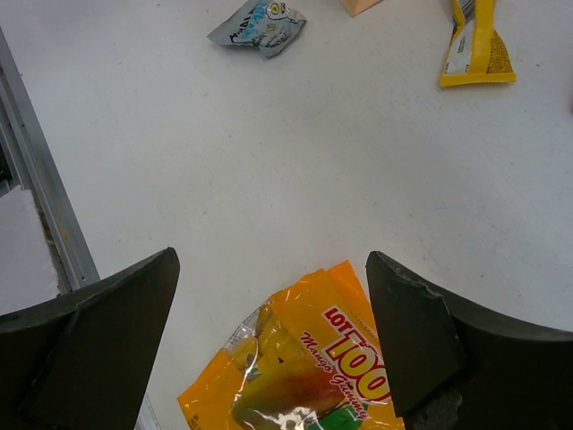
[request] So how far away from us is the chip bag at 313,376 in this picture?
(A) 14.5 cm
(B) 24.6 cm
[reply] (B) 24.6 cm
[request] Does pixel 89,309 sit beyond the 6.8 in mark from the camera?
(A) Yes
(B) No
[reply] (B) No
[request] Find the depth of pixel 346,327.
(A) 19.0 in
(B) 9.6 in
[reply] (B) 9.6 in
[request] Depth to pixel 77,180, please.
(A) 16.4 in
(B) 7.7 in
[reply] (A) 16.4 in
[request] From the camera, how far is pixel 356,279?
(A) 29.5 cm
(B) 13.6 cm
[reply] (A) 29.5 cm
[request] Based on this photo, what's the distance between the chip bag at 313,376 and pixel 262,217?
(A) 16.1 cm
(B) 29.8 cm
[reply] (A) 16.1 cm
